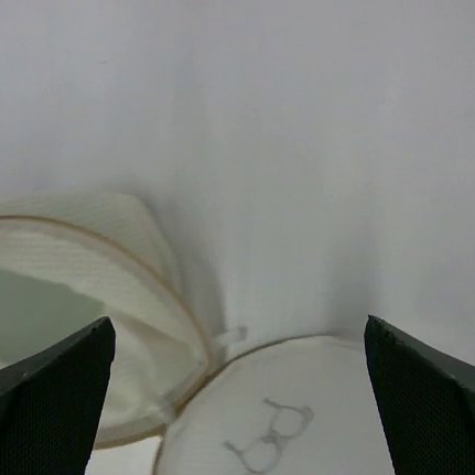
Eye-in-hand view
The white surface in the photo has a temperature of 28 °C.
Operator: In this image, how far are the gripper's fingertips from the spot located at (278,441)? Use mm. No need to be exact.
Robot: ~190 mm.
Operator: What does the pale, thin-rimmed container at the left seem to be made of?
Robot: Fabric or mesh
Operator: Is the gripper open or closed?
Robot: Open
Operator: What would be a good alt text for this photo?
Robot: A gripper's two dark fingers reach over a pale surface with a round-rimmed white container and a white piece bearing a grey design.
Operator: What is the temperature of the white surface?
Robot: The white surface is at 28 °C.
